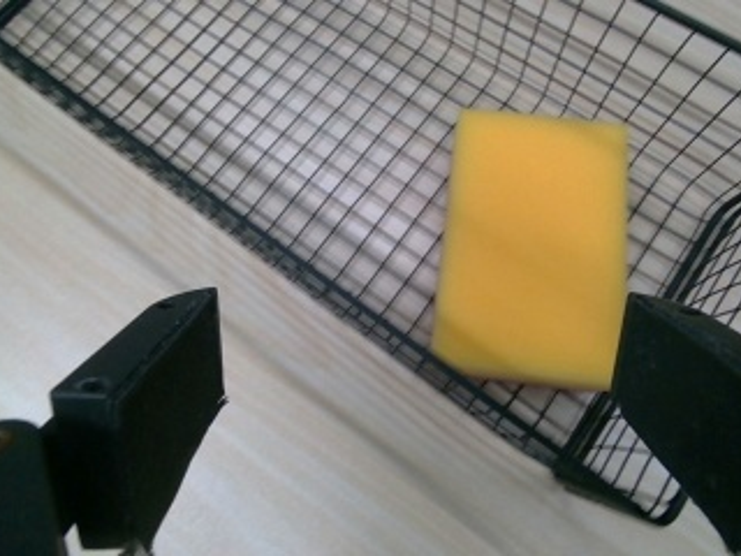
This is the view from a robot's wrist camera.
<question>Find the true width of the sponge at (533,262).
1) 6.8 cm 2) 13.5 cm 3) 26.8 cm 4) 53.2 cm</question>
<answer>1</answer>
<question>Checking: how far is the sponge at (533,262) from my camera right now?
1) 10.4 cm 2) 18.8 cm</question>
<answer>2</answer>
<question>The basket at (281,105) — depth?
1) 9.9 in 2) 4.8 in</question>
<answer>1</answer>
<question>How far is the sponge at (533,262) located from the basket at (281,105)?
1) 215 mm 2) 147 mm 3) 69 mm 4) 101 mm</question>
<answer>2</answer>
